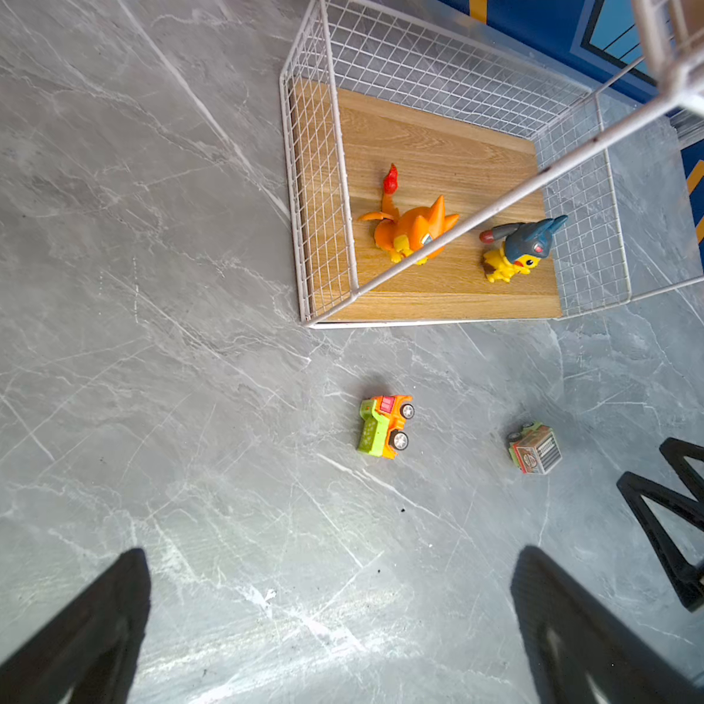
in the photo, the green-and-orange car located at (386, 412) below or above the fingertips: above
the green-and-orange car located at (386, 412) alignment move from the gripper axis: 42mm to the right and 87mm down
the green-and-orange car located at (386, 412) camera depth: 296mm
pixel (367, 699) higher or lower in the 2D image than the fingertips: lower
